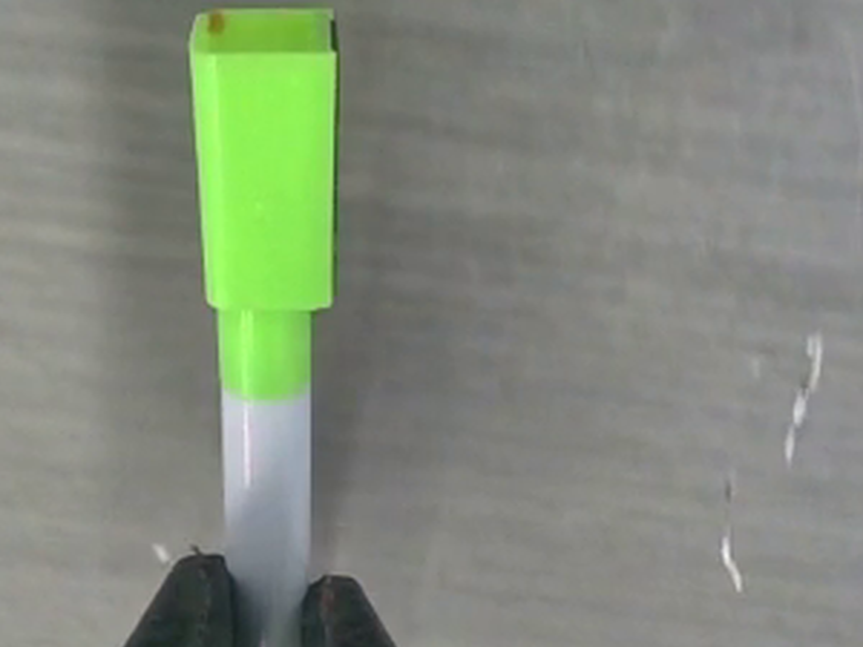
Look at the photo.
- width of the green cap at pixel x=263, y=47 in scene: 1.1 cm.
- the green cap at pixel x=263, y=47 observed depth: 10.0 cm.
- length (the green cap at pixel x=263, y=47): 3.6 cm.
